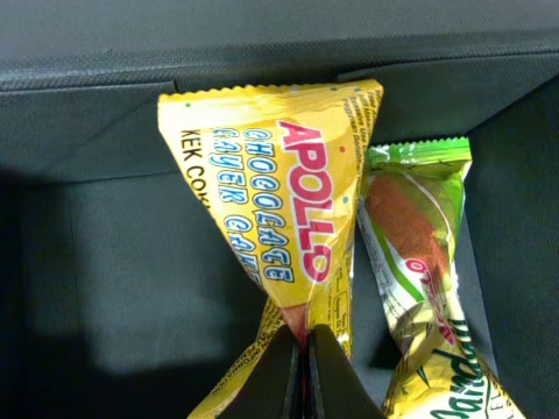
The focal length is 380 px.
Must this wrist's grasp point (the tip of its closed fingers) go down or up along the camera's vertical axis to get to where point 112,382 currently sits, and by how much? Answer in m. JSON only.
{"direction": "down", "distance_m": 0.035}

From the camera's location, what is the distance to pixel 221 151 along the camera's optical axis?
3.34 inches

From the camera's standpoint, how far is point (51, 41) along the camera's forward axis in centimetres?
9.7

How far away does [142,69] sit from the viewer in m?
0.09

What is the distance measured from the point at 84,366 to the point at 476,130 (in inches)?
7.40

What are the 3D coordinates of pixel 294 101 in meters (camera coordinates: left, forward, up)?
(-0.004, 0.090, 0.026)

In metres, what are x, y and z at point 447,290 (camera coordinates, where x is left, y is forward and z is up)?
(-0.059, 0.128, -0.028)

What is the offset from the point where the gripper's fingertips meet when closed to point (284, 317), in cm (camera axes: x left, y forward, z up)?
(0.3, -1.2, 1.0)

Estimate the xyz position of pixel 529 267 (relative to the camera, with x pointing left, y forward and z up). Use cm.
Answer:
(-9.3, 13.5, -2.1)

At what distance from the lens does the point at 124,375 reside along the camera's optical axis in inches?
6.10

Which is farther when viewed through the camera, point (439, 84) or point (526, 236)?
point (526, 236)

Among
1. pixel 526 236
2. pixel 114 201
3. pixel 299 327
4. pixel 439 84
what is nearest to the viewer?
pixel 299 327

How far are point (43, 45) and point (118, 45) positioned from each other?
18 millimetres

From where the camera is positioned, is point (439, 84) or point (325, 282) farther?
point (439, 84)

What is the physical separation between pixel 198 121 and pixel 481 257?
14.1 cm

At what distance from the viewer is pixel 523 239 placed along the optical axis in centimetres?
13.6

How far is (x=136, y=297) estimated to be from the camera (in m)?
0.16

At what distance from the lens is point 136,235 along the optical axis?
0.16m

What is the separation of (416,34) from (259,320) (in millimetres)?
122

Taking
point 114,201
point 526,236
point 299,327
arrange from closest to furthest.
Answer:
1. point 299,327
2. point 526,236
3. point 114,201

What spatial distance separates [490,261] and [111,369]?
0.16 meters

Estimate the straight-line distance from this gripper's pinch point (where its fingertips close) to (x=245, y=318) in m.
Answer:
0.07

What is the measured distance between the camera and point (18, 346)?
147mm

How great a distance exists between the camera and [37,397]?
0.15 metres

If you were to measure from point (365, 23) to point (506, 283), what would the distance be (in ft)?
0.38

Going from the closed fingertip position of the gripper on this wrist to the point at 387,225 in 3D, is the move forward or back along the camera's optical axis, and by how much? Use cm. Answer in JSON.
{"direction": "forward", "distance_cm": 5.1}

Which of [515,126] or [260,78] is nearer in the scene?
[260,78]
